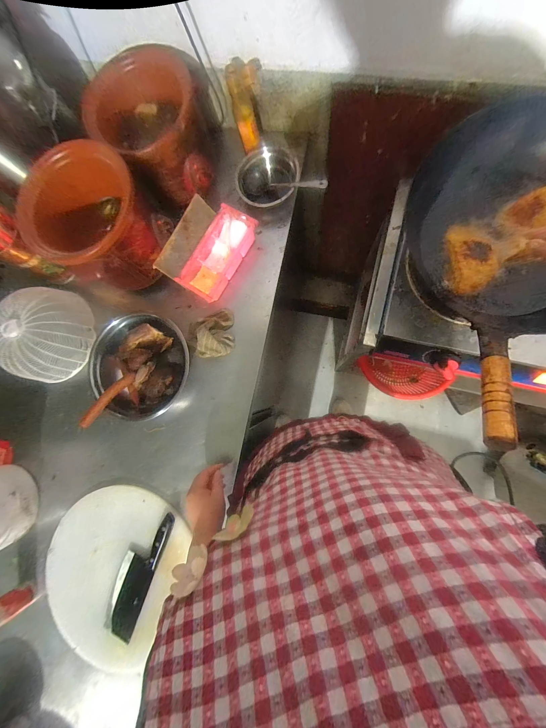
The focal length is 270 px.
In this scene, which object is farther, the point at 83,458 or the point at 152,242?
the point at 83,458

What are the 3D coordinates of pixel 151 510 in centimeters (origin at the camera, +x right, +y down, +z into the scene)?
(-29.1, 35.1, 63.5)

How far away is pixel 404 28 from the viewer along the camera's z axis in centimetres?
45.9

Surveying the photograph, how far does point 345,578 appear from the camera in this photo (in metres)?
0.157

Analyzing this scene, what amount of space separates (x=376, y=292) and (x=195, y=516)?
61.2 centimetres

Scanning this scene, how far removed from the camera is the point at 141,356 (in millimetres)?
586

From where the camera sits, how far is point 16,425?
2.470 feet

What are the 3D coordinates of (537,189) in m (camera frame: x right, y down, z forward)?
(0.467, -0.307, 0.468)

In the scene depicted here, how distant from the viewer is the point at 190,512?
507 mm

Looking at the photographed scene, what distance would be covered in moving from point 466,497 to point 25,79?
35.63 inches

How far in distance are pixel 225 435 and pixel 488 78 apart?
85.5 centimetres

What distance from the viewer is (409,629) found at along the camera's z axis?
5.13 inches

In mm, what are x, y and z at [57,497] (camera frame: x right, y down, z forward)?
(-569, 351, 699)

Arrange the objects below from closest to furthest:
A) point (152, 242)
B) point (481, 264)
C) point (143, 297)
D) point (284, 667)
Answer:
point (284, 667), point (481, 264), point (152, 242), point (143, 297)

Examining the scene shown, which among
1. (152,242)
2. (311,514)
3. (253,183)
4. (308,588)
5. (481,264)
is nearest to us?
(308,588)

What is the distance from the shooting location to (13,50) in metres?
0.487

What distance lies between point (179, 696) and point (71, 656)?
0.819m

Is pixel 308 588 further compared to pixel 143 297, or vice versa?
pixel 143 297

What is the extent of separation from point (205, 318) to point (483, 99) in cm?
68.9

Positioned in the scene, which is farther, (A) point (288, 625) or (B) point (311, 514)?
(B) point (311, 514)

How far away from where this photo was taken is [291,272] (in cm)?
140.3

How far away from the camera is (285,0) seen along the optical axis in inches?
17.30

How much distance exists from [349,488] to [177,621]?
5.82 inches
